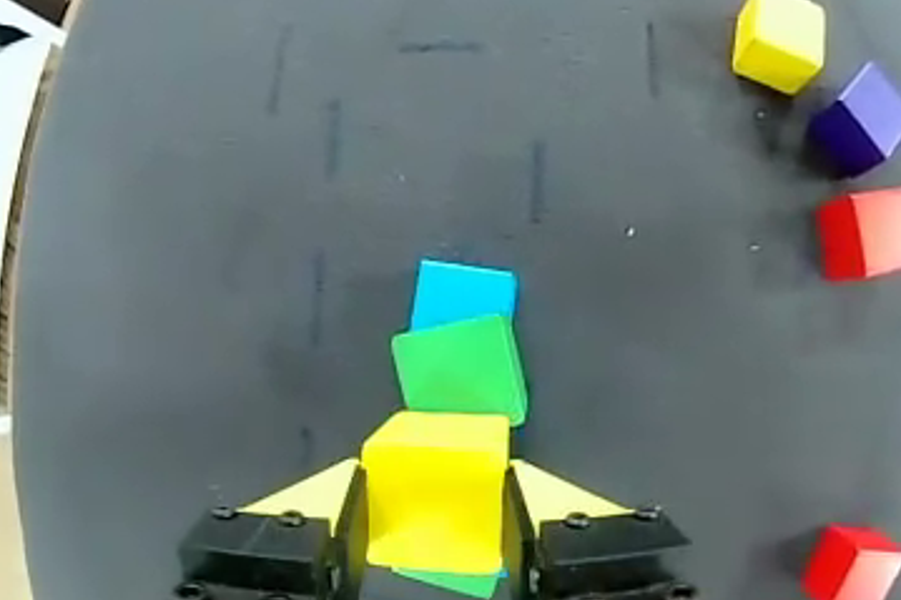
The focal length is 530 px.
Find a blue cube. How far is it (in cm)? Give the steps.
Position in the image: (450, 292)
Edges: (414, 294), (513, 307)
Size in pixels = sqrt((513 - 414)^2 + (307 - 294)^2) = 100 px
Real size ≈ 3.2 cm
Depth = focal length * real size / size in pixels = 530 * 3.2 / 100 = 17.0 cm
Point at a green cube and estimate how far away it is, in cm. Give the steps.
Position in the image: (455, 367)
Edges: (402, 389), (520, 366)
Size in pixels = sqrt((520 - 402)^2 + (389 - 366)^2) = 120 px
Real size ≈ 3.2 cm
Depth = focal length * real size / size in pixels = 530 * 3.2 / 120 = 14.1 cm
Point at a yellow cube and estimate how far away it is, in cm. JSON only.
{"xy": [779, 41], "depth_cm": 14.9}
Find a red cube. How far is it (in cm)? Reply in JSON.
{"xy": [869, 229], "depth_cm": 13.8}
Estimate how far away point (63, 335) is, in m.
0.237
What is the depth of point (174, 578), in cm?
21.1
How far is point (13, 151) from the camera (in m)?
1.033
